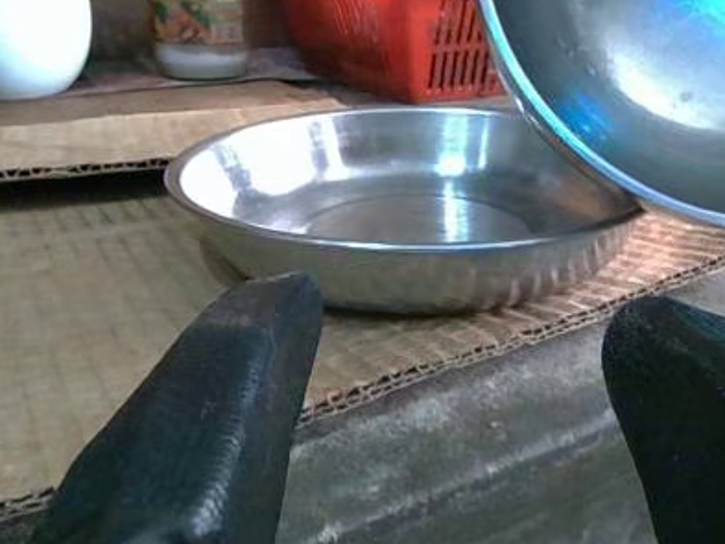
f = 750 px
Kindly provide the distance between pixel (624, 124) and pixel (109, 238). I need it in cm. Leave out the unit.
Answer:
17.7
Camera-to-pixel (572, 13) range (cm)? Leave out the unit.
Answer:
21.9
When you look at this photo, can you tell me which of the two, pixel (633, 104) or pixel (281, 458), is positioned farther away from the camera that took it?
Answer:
pixel (633, 104)
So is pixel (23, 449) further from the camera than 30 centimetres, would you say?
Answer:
nope
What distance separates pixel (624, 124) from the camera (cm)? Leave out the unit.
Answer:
21.8
